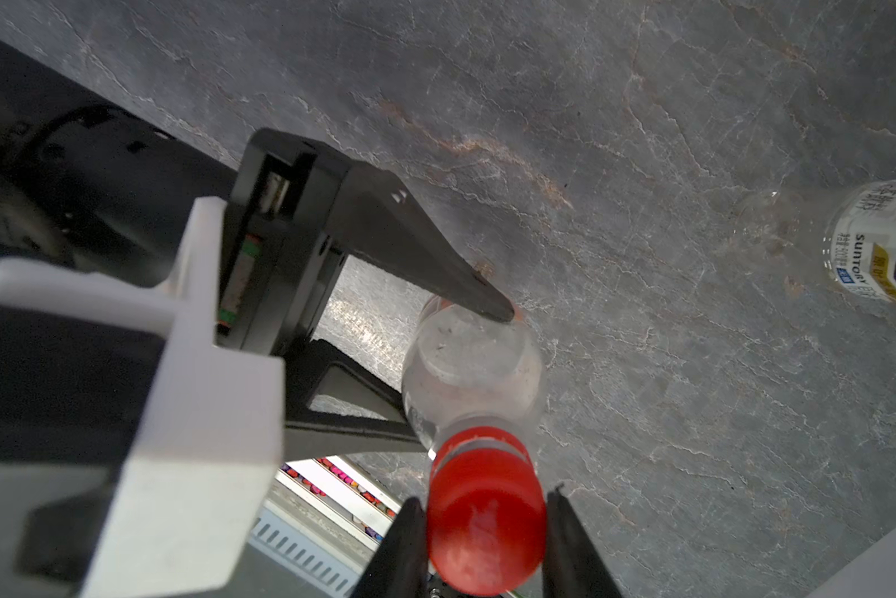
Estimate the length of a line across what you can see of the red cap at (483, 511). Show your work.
Actual size ≈ 2.8 cm
Endpoints: (427, 511), (545, 511)
Size in the image = 545 − 427 = 118 px
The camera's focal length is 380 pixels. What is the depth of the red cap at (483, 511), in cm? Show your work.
Depth = focal length × actual size / size in the image = 380 × 2.8 / 118 = 9.0 cm
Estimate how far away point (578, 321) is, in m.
0.337
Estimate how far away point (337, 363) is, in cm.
18.7
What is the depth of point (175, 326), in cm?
7.2
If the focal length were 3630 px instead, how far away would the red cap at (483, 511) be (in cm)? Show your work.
Depth = focal length × actual size / size in the image = 3630 × 2.8 / 118 = 86.1 cm
